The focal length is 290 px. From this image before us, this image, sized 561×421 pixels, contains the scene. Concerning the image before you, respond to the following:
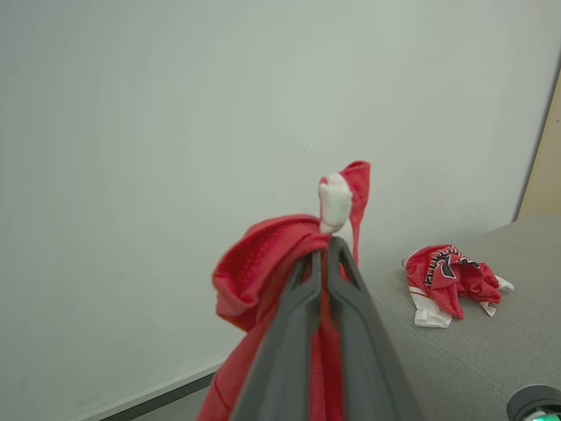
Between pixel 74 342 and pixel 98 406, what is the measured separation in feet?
0.60

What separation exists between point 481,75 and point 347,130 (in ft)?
2.07

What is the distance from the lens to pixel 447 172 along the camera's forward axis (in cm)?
100.5

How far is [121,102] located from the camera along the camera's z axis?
511 mm

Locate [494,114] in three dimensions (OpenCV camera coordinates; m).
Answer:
(0.854, -0.389, 1.038)

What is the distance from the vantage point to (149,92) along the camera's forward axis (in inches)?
20.63

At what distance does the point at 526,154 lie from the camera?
1.28m

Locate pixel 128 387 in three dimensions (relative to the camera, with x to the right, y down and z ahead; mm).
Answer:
(-346, 405, 664)

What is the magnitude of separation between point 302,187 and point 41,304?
1.869ft

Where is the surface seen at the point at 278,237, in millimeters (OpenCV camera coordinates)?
(0, 9, 97)

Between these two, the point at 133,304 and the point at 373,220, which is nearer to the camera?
the point at 133,304

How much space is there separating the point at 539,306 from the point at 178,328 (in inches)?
30.15

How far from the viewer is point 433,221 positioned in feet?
3.46

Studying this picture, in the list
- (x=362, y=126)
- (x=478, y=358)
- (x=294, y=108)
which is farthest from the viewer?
(x=362, y=126)

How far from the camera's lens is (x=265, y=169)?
667 mm

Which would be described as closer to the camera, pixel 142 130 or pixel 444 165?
pixel 142 130

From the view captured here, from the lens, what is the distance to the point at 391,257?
0.99 metres

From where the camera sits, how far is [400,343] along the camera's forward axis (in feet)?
1.64

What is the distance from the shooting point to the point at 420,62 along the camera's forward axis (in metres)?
0.79

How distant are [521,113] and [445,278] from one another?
117.0 centimetres

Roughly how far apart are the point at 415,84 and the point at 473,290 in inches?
24.16

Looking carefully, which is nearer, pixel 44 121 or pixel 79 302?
pixel 44 121

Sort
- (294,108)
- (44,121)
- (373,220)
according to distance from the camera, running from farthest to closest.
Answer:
(373,220), (294,108), (44,121)
